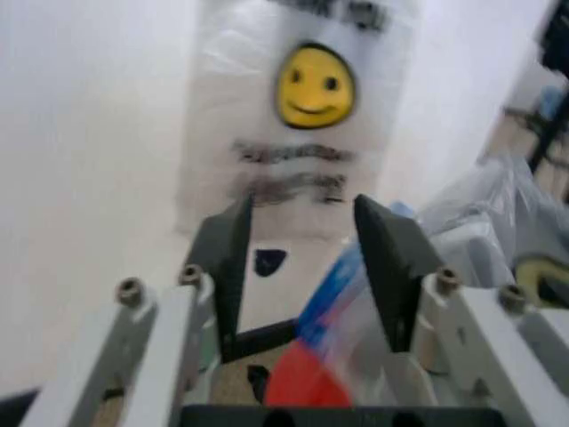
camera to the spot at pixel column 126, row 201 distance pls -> The spot at pixel column 126, row 201 sits about 13.9 in away.
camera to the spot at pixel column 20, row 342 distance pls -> The spot at pixel column 20, row 342 sits about 14.5 in away.
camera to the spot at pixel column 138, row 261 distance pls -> The spot at pixel column 138, row 261 sits about 15.5 in away.
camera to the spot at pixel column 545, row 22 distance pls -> The spot at pixel column 545, row 22 sits about 22.2 in away.
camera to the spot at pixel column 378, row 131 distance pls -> The spot at pixel column 378, row 131 sits about 18.1 in away.
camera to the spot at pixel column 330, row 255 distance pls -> The spot at pixel column 330, row 255 sits about 22.4 in away.
